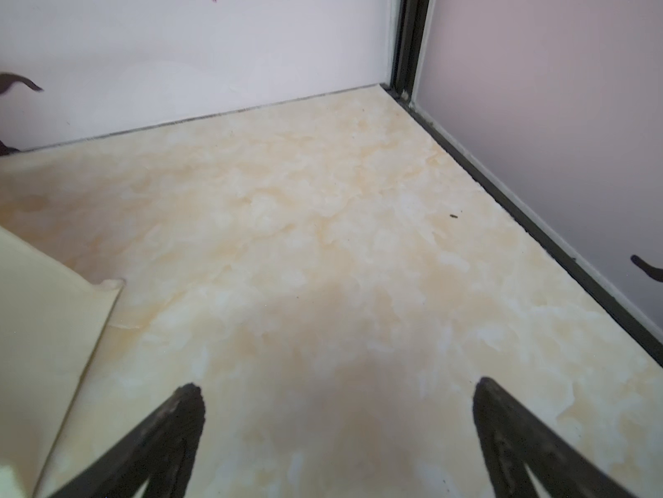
- pixel (322, 339) distance from lens: 19.5 cm
- camera range to pixel (273, 242): 24.8 cm
- proximity winner pixel (448, 474) vs pixel (136, 165): pixel (448, 474)
- est. distance pixel (465, 391) to pixel (136, 165): 38.1 cm
- depth to pixel (465, 391): 17.3 cm
- pixel (630, 299)/pixel (529, 186) farther from lens: pixel (529, 186)
- distance between pixel (529, 186) and pixel (630, 299): 13.3 cm
- 3D dist pixel (322, 339) to pixel (273, 242): 9.4 cm
